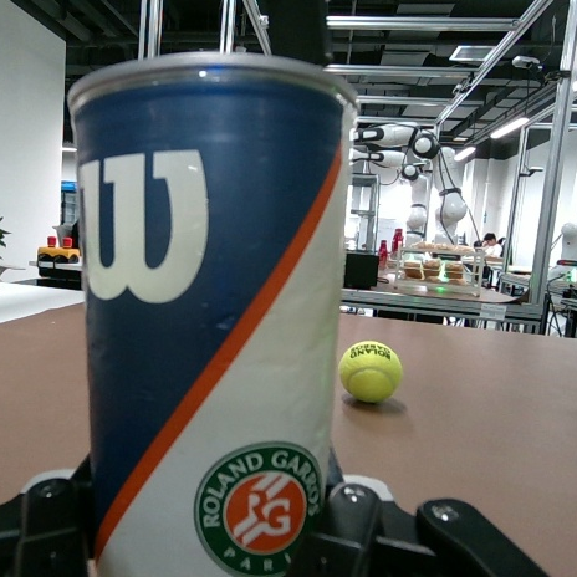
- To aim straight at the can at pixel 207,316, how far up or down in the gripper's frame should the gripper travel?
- Up 6 cm
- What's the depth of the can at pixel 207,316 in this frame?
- Roughly 9 cm
